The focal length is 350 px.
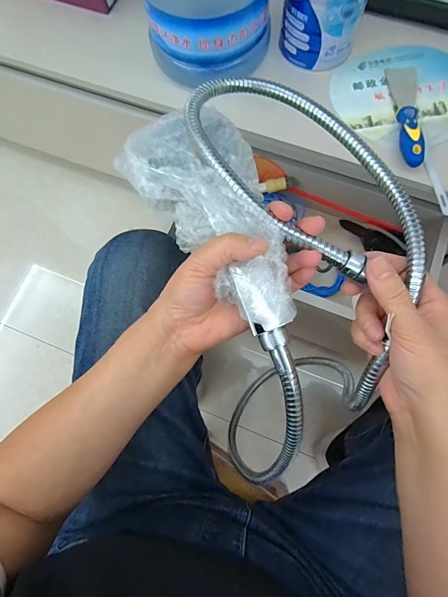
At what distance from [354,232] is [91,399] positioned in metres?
0.66

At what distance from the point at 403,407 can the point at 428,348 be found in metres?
0.05

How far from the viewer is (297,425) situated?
0.908 feet

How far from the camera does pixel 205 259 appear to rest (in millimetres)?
252

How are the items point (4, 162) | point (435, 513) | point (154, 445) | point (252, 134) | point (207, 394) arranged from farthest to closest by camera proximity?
point (4, 162)
point (207, 394)
point (252, 134)
point (154, 445)
point (435, 513)

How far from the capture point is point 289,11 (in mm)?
541

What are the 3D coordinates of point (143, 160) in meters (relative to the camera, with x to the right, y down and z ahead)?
(-0.066, -0.114, 0.290)

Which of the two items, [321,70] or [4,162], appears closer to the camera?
[321,70]

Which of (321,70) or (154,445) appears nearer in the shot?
(154,445)

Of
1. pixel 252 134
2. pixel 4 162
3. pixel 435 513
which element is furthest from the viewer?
pixel 4 162

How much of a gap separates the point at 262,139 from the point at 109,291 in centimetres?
47.9

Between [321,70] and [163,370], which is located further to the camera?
[321,70]

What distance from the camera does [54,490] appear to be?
0.27 m

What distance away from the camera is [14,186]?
1.14 meters

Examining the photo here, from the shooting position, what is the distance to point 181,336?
0.904 feet

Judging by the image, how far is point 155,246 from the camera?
15.00 inches

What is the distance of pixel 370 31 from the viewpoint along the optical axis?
683mm

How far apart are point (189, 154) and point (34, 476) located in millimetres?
273

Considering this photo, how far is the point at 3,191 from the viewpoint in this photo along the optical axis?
112.6 centimetres

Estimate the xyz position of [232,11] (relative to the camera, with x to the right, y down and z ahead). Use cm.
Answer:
(1.2, -39.9, 48.8)

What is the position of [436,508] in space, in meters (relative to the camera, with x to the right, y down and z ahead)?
(0.146, 0.145, 0.242)

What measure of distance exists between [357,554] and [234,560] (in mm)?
129

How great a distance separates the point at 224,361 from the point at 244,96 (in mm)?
556
